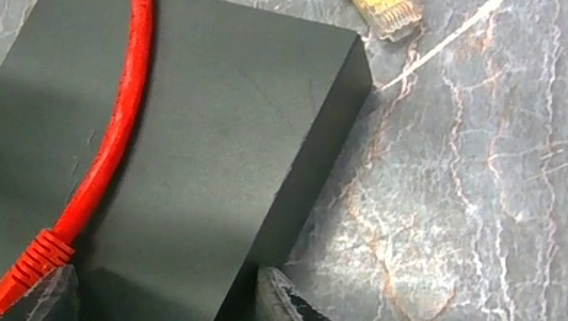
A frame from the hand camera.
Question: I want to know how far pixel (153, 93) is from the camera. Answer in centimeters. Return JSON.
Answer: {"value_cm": 16.1}

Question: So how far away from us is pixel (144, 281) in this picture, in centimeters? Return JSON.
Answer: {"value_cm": 14.2}

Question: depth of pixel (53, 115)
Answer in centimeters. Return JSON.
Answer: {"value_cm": 16.7}

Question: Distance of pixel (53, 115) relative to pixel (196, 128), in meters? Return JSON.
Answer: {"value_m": 0.044}

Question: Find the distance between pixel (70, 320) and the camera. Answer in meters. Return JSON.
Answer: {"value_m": 0.125}

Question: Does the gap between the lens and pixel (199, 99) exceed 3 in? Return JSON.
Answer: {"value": true}

